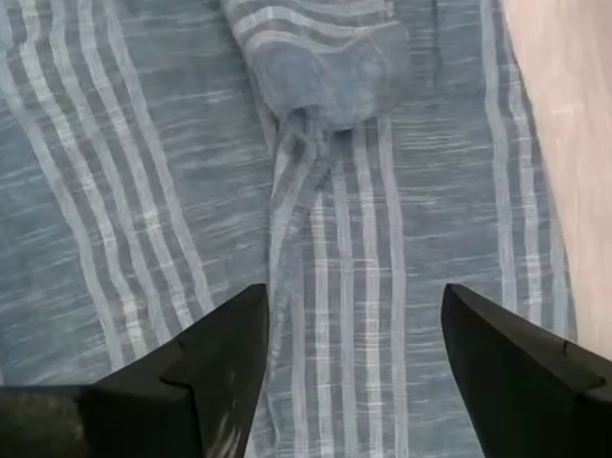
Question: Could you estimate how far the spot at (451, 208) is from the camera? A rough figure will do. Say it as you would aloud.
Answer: two hundred seventy-five millimetres

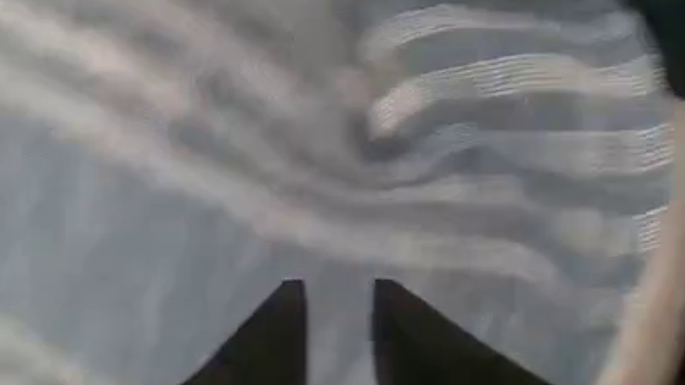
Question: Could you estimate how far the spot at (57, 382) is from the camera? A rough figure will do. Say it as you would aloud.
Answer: one hundred sixty-four millimetres

